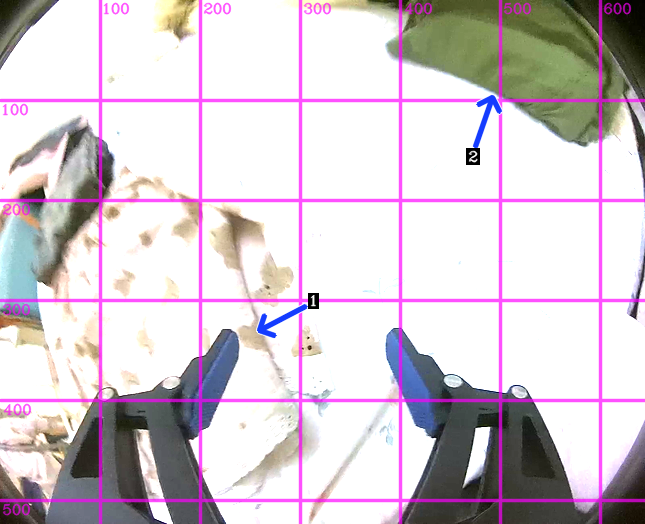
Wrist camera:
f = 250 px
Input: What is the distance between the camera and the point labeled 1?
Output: 173 mm
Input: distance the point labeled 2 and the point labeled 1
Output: 300 mm
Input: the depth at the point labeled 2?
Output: 149 mm
